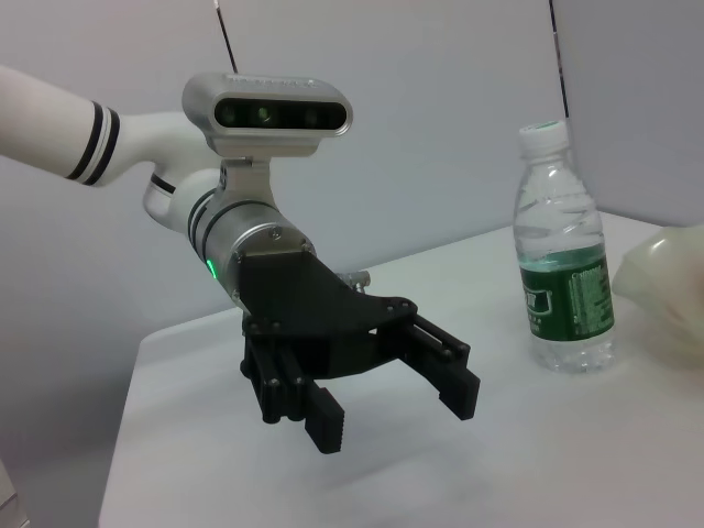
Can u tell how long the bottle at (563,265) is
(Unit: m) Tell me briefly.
0.179 m or so.
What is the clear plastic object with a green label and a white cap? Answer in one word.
Bottle
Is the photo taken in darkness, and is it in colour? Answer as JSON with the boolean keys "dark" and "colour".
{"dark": false, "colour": true}
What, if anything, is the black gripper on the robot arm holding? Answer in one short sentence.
The gripper is not holding anything.
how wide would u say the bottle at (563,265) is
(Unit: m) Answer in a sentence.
That'd be about 0.059 m.
